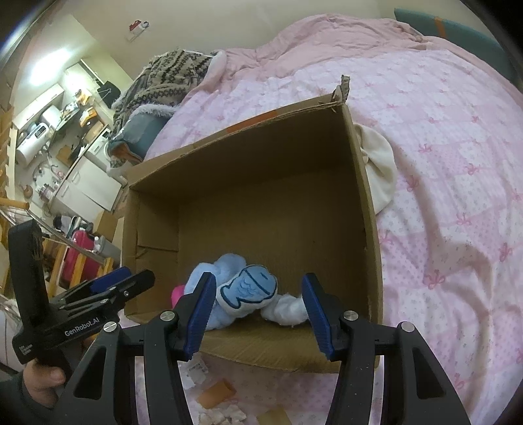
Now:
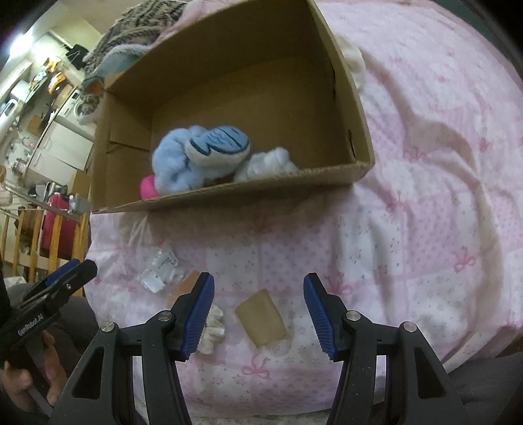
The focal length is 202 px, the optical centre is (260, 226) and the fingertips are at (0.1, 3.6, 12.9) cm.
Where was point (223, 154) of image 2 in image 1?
[252, 303]
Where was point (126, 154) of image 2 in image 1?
[154, 257]
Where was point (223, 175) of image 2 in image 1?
[252, 311]
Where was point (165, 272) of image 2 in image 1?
[196, 376]
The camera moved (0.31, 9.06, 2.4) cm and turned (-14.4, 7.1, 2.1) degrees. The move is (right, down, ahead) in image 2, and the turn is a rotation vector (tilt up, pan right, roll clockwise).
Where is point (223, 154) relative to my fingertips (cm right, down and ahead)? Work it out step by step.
Same point in image 1: (252, 303)
Lens distortion: too large to triangulate
Depth ≈ 16.9 cm
Right of the camera ≈ -3.2 cm
Down from the camera ≈ -6.4 cm
Offset = (right, down, depth) - fingertips = (-3.2, -6.4, 16.9) - (0.1, 3.6, 12.9) = (-3.3, -10.0, 4.0) cm
Would the fingertips close on that exact spot? no
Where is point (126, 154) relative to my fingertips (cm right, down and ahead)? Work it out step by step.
Same point in image 1: (154, 257)
Lens distortion: too large to triangulate
Depth ≈ 23.1 cm
Right of the camera ≈ -19.3 cm
Down from the camera ≈ -10.4 cm
Offset = (right, down, depth) - fingertips = (-19.3, -10.4, 23.1) - (0.1, 3.6, 12.9) = (-19.4, -14.0, 10.2) cm
Would the fingertips close on that exact spot? no
